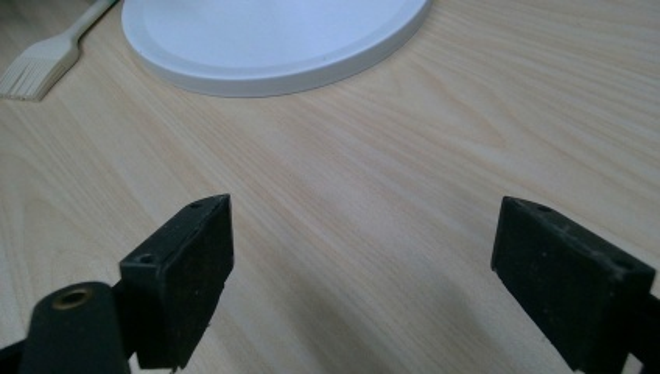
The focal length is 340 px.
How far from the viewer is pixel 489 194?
5.49 inches

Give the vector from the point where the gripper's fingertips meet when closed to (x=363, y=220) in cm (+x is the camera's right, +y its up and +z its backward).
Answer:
(0.5, -0.7, -2.6)

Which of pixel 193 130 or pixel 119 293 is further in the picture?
pixel 193 130

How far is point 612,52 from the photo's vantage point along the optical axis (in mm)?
177

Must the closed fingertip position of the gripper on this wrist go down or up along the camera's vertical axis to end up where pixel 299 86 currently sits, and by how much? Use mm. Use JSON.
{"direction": "up", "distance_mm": 60}

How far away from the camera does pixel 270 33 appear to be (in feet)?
0.645

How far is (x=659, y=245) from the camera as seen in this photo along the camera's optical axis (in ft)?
0.400

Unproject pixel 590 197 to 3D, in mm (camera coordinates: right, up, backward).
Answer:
(105, -4, -135)

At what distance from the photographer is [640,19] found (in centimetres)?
18.8

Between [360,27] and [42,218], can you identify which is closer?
[42,218]

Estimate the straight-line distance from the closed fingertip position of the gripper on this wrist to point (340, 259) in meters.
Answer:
0.028

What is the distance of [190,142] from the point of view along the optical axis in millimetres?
170

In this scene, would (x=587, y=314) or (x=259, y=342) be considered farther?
(x=259, y=342)

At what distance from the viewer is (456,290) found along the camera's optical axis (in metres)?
0.120

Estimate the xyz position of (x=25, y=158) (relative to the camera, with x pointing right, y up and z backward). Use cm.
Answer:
(-15.8, 1.5, -17.4)

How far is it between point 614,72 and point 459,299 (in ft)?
0.481

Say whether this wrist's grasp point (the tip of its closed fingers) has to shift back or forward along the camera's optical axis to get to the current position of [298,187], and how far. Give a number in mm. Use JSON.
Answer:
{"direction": "forward", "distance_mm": 37}

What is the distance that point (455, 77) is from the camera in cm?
17.8

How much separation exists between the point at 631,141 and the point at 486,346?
11.4 centimetres

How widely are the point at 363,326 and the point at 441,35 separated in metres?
0.168

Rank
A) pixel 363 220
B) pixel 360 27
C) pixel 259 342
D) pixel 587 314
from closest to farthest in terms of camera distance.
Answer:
pixel 587 314 < pixel 259 342 < pixel 363 220 < pixel 360 27

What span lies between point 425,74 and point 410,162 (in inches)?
2.36

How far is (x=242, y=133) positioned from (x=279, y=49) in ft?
0.181

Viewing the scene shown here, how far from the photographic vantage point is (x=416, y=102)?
0.560ft

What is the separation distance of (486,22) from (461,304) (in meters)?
0.168

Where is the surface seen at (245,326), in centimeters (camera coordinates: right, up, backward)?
(-3.0, -5.0, -12.0)

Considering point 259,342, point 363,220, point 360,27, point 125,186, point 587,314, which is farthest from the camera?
point 360,27
